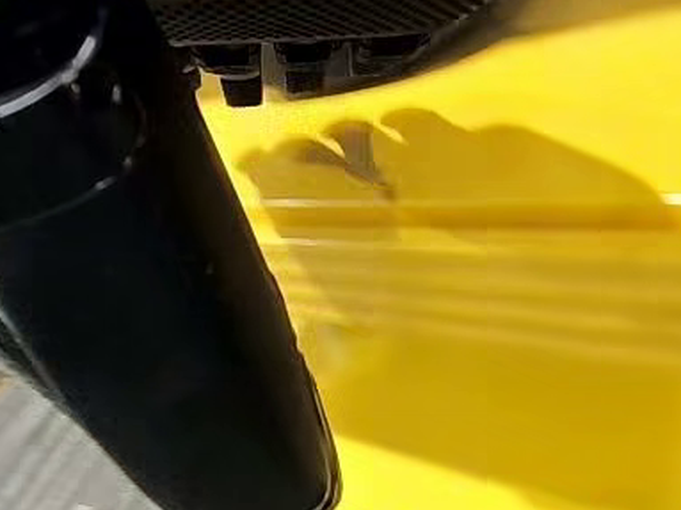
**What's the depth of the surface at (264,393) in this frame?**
7.4 cm

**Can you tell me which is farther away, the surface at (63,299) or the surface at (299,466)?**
The surface at (299,466)

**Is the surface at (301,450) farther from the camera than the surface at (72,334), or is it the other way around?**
The surface at (301,450)

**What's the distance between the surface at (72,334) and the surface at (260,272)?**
2.5 cm

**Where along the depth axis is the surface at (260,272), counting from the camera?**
7.3 cm

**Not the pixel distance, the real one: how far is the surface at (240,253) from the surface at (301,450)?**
3.4 cm

